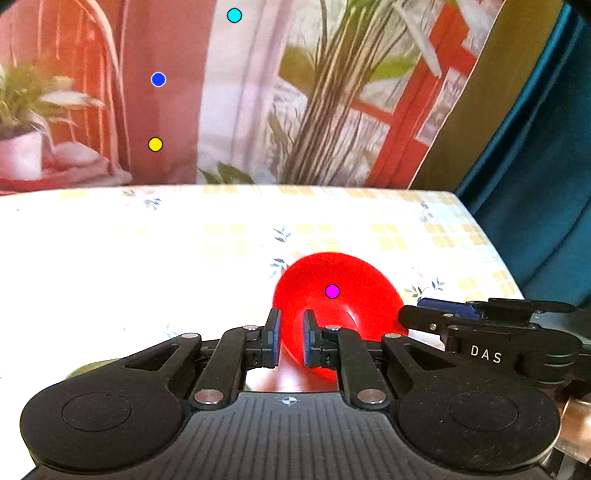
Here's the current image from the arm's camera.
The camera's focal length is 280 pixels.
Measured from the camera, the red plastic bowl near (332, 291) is 23.6 centimeters away.
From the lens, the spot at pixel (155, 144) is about 35.7 centimeters away.
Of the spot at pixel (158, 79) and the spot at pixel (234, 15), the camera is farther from the spot at pixel (158, 79).
